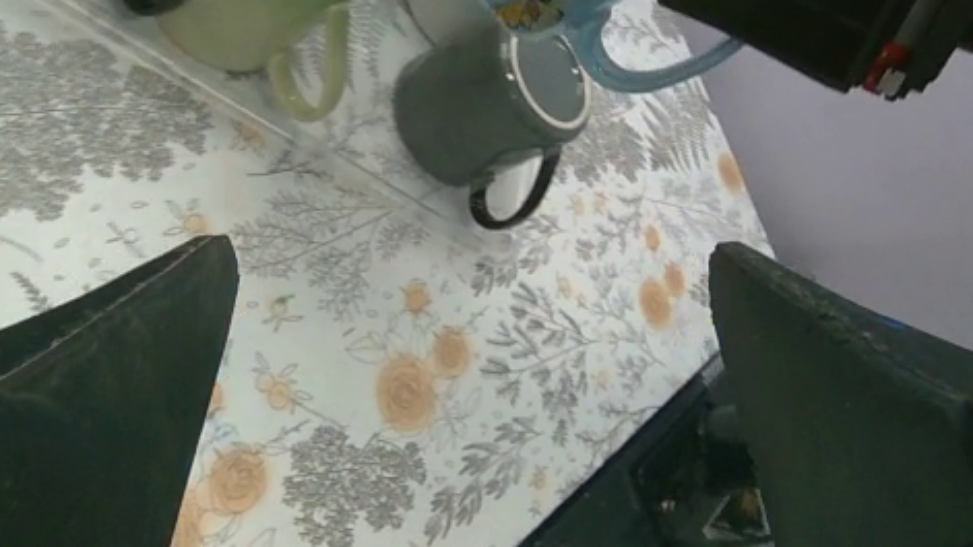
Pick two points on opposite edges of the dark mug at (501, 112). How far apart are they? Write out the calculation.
Actual span: about 9.8 cm
Edges: (436, 49), (556, 164)
Span in pixels = sqrt((556 - 436)^2 + (164 - 49)^2) = 166 px
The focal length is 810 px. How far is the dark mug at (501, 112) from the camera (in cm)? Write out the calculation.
Depth = focal length * actual span / span in pixels = 810 * 9.8 / 166 = 47.8 cm
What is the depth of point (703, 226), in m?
0.72
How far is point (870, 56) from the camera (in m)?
0.28
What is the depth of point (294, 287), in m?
0.41
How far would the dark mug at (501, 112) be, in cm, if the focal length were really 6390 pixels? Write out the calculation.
Depth = focal length * actual span / span in pixels = 6390 * 9.8 / 166 = 377.2 cm
